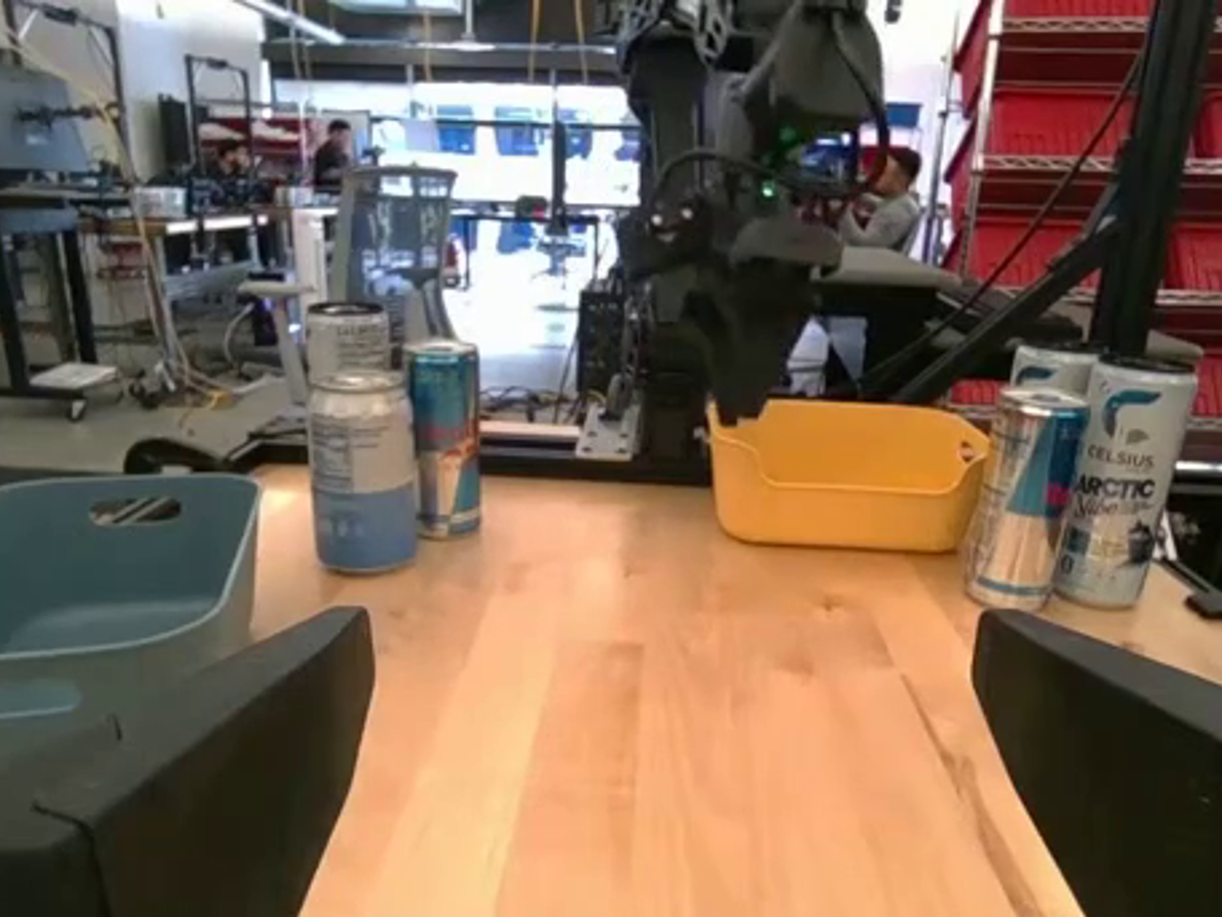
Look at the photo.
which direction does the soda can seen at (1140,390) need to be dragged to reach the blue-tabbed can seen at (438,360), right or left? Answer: Left.
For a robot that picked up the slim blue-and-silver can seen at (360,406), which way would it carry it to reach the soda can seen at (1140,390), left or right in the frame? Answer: Right.
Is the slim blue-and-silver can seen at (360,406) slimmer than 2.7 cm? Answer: Nope.
